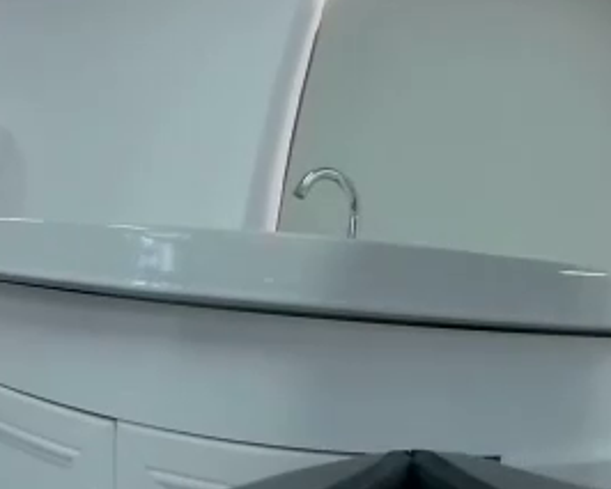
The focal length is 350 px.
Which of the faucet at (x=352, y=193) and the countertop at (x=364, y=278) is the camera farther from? faucet
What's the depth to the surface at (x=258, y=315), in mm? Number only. 244
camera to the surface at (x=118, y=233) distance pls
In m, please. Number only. 0.253
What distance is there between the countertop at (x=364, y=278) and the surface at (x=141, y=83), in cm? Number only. 103.9
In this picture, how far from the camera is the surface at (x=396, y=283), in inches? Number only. 8.4
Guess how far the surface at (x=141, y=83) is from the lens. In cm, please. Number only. 97.9
